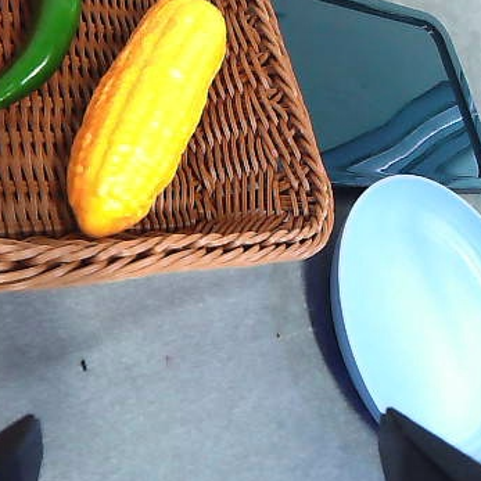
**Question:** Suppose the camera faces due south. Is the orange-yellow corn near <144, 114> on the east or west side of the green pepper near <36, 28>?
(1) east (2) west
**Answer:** (2) west

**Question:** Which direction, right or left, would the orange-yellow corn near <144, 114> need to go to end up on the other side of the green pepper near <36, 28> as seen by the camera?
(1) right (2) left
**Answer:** (2) left

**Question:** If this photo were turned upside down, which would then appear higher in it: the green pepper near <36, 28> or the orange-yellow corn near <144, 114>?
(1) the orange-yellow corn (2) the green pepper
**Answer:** (1) the orange-yellow corn

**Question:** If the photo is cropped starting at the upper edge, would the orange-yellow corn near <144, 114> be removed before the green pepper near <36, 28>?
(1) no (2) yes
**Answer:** (1) no

